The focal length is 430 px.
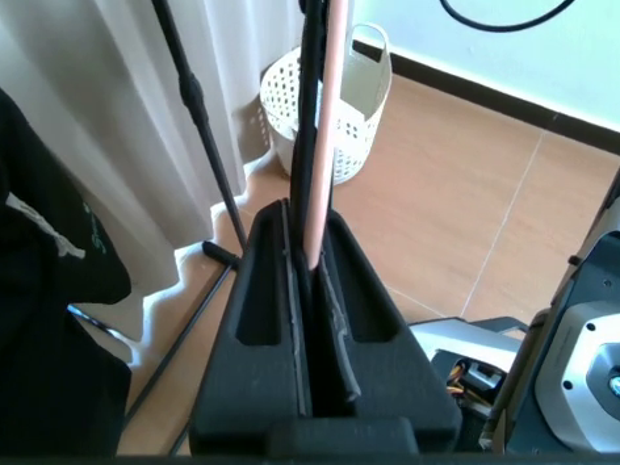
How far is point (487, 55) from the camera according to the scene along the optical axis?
1.496 meters

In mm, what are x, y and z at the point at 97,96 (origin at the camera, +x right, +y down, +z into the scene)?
(-376, -241, 715)

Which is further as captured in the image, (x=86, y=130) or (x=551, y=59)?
(x=551, y=59)

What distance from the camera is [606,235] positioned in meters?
0.458

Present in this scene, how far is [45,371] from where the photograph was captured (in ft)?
1.357

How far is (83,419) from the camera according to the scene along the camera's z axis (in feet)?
1.589

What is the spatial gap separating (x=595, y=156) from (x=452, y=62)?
586mm

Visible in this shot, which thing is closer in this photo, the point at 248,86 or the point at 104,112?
the point at 104,112

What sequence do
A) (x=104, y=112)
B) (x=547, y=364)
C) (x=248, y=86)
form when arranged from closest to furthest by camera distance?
(x=547, y=364)
(x=104, y=112)
(x=248, y=86)

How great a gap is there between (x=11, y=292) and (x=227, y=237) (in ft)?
3.507

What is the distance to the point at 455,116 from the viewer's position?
1.662m

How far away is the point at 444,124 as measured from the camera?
5.409ft

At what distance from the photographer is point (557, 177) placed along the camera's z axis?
1.529 meters

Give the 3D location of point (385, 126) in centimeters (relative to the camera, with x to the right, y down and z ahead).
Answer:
(27.7, -39.9, 164.9)

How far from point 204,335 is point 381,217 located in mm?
702

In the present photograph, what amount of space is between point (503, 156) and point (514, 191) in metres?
0.141

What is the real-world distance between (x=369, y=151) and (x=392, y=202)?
0.225m

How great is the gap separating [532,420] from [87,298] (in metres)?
0.553

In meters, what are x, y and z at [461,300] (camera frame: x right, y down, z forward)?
(0.455, 0.207, 1.348)

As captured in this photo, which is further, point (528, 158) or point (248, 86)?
point (528, 158)

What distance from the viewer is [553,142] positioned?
159.3 centimetres

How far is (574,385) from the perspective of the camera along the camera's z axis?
1.300 feet

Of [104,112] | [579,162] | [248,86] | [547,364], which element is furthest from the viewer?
[579,162]
